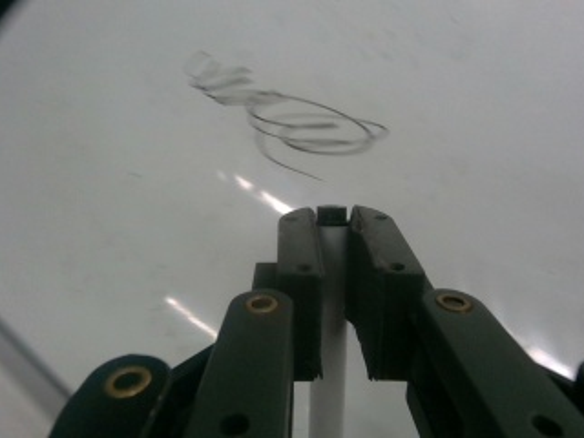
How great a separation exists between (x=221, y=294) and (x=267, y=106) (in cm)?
9.8

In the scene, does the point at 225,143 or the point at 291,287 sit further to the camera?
the point at 225,143

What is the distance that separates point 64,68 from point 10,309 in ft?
0.48

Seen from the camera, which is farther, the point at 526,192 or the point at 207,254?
the point at 207,254

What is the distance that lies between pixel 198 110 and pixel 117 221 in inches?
2.87

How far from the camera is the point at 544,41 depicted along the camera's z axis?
182mm

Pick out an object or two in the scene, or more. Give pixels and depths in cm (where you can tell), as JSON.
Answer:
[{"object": "slim white marker", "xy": [327, 311]}, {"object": "scribble", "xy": [294, 119], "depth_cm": 20.0}]

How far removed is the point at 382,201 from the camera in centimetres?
18.0

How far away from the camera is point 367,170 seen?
0.606 feet

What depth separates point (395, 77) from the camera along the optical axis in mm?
194

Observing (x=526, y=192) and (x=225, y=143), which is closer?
(x=526, y=192)

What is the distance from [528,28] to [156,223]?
20.4 centimetres

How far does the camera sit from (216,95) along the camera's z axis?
21.6cm

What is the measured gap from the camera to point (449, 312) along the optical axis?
6.8 centimetres

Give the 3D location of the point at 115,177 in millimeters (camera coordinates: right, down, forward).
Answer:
(-96, -22, 216)

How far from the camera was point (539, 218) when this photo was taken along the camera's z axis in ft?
0.54

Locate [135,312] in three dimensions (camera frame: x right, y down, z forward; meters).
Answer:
(-0.075, 0.045, 0.192)

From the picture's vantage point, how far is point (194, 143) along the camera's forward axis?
210mm
